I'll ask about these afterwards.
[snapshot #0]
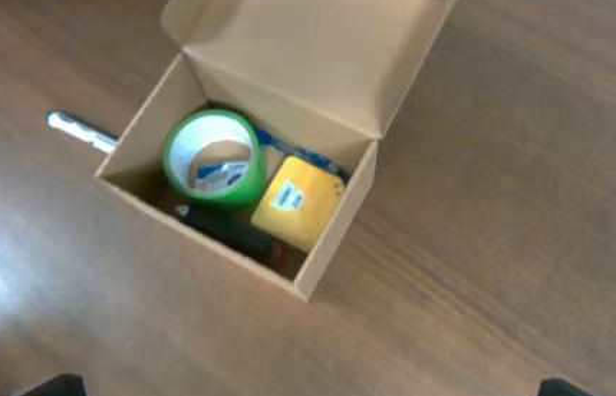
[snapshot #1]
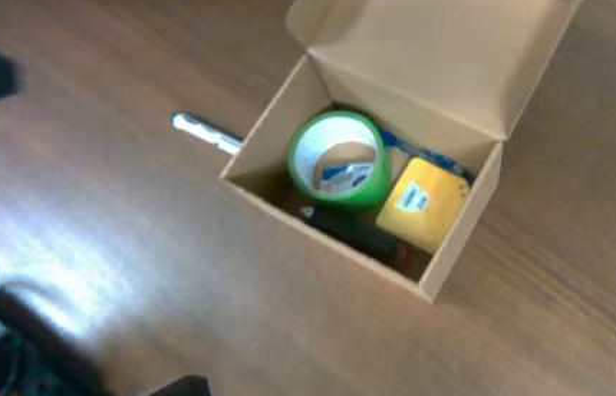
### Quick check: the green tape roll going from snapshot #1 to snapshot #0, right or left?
left

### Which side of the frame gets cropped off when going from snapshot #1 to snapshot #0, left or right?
left

